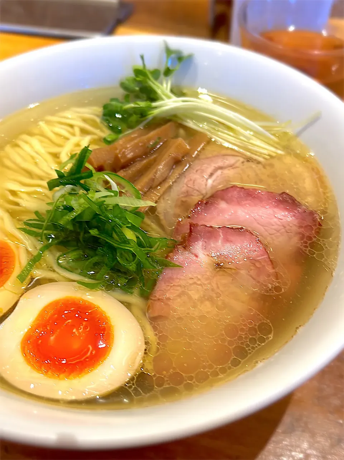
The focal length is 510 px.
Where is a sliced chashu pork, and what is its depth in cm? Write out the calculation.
Location: (262, 220)
Edge pixels: (199, 202), (313, 238)
Size in the image = sqrt((313 - 199)**2 + (238 - 202)**2) = 120 px
Real size ~ 5.0 cm
Distance from the camera = focal length * real size / size in the image = 510 * 5.0 / 120 = 21.2 cm
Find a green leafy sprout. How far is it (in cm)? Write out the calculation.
Location: (185, 110)
Edge pixels: (121, 87), (280, 144)
Size in the image = sqrt((280 - 121)**2 + (144 - 87)**2) = 169 px
Real size ~ 8.6 cm
Distance from the camera = focal length * real size / size in the image = 510 * 8.6 / 169 = 26.0 cm
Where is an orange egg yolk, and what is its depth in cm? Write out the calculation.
Location: (68, 339)
Edge pixels: (24, 358), (109, 319)
Size in the image = sqrt((109 - 24)**2 + (358 - 319)**2) = 94 px
Real size ~ 3.3 cm
Distance from the camera = focal length * real size / size in the image = 510 * 3.3 / 94 = 17.9 cm
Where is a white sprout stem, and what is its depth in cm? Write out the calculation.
Location: (211, 110)
Edge pixels: (153, 103), (273, 136)
Size in the image = sqrt((273 - 153)**2 + (136 - 103)**2) = 124 px
Real size ~ 6.3 cm
Distance from the camera = focal length * real size / size in the image = 510 * 6.3 / 124 = 25.9 cm
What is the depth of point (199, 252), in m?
0.202
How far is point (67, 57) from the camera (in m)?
0.261
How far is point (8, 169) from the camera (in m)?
0.246
